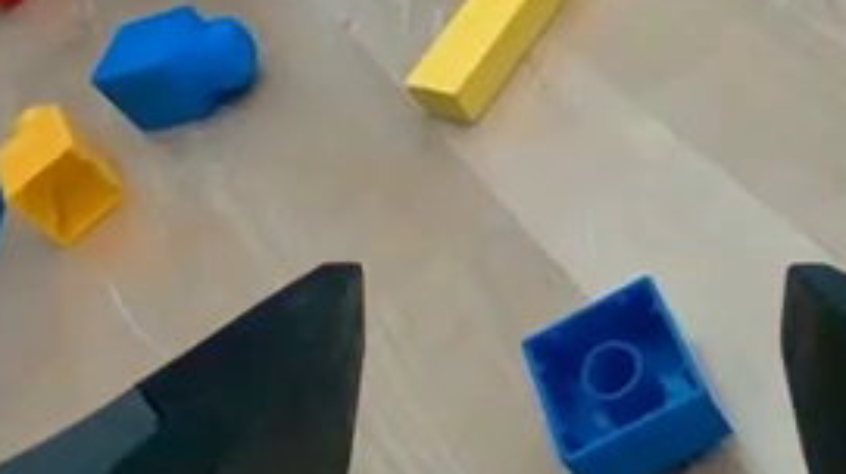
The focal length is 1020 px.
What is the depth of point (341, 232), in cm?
30.9
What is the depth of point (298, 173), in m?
0.340
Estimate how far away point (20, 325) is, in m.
0.359
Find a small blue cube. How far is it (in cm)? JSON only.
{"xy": [613, 388], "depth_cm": 21.5}
